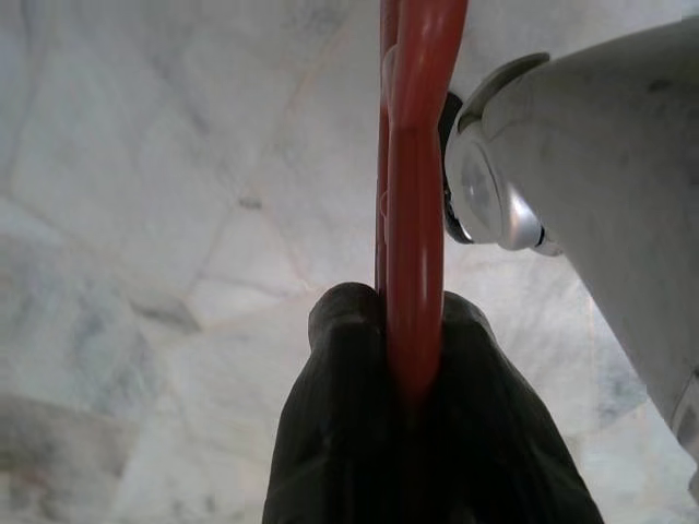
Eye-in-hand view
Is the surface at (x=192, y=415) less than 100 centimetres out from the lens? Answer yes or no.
yes
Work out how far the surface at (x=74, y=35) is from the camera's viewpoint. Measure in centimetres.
58.6 centimetres
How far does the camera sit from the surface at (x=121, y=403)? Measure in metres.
0.824 metres
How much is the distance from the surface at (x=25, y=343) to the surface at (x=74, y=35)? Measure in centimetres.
54.8 centimetres
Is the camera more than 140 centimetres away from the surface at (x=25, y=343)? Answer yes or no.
no
